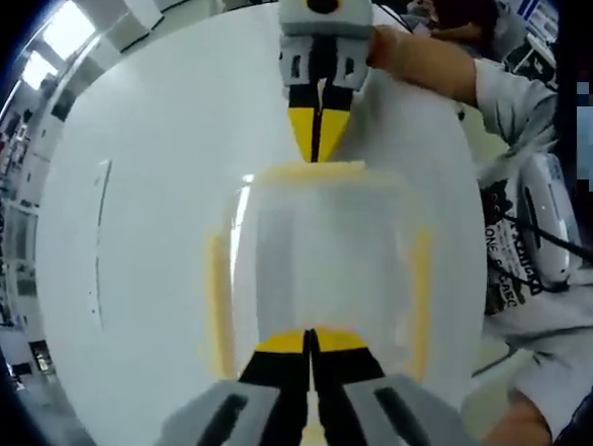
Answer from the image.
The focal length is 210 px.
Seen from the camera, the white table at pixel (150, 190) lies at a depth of 23.4 centimetres.
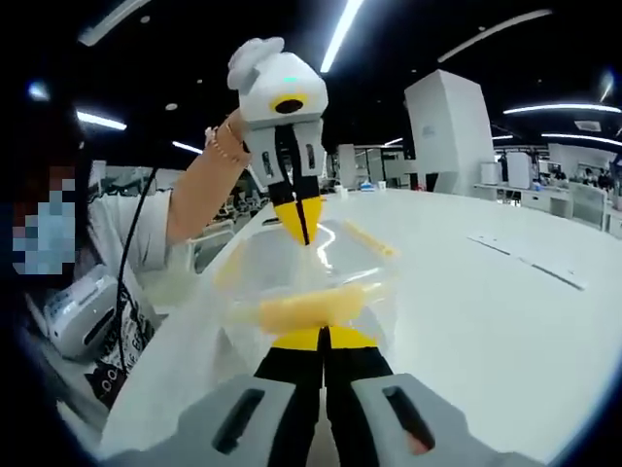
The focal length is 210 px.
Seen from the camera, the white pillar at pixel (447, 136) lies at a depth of 226.7 centimetres.
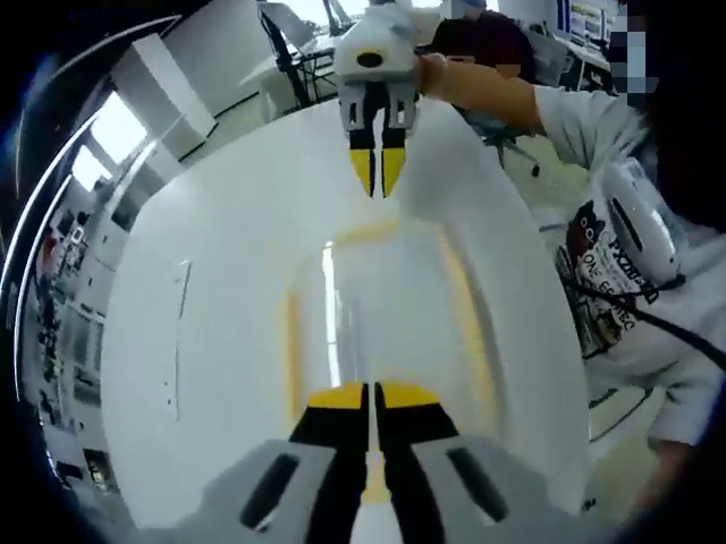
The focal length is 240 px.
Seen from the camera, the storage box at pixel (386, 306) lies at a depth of 25.2 centimetres.
